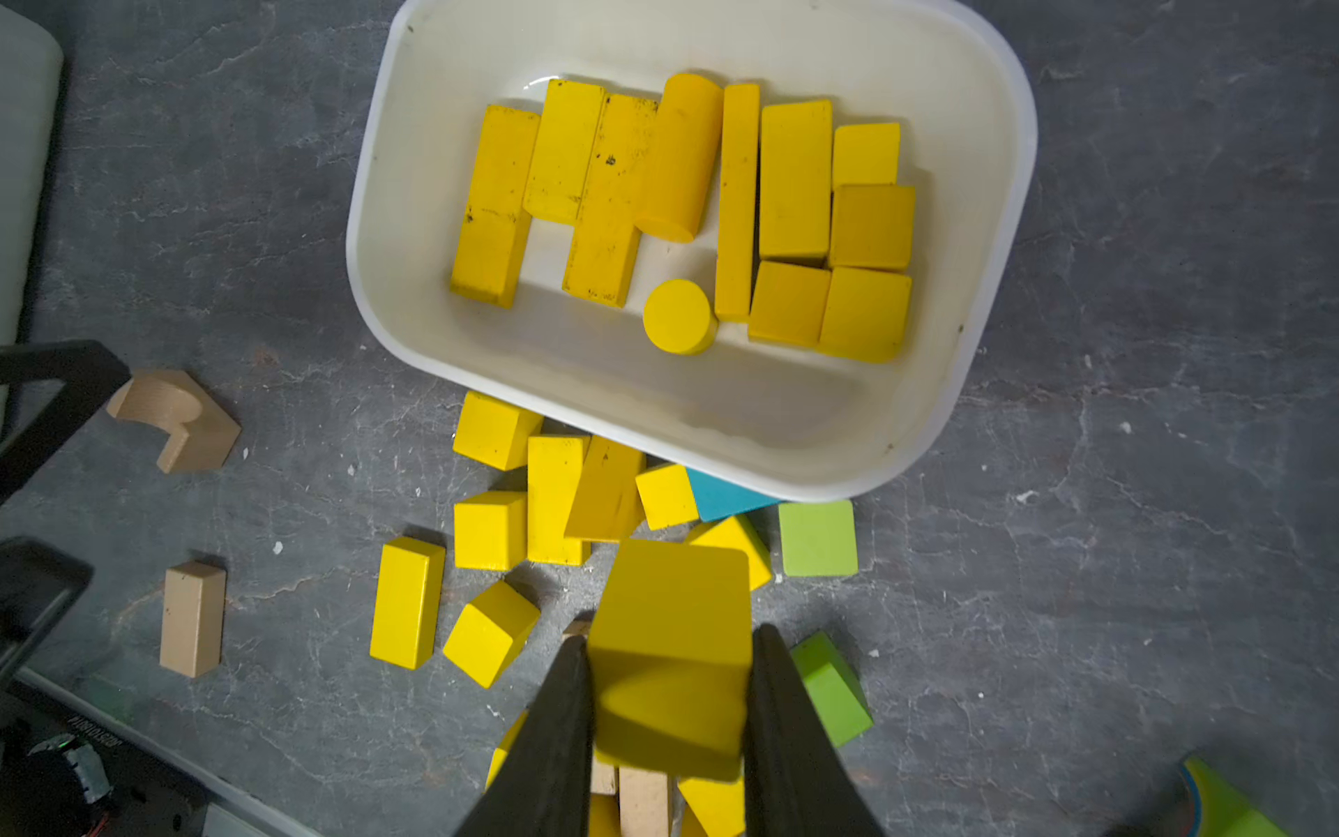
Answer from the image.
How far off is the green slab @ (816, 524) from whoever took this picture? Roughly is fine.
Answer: Depth: 20cm.
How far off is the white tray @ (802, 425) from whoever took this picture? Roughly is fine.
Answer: Depth: 22cm.
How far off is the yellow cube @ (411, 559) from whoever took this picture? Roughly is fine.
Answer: Depth: 26cm.
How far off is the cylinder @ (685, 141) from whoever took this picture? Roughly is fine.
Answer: Depth: 20cm.
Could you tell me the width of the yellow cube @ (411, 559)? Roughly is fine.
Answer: Around 3cm, I'd say.
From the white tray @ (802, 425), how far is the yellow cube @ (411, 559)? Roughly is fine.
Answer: Roughly 22cm in a straight line.
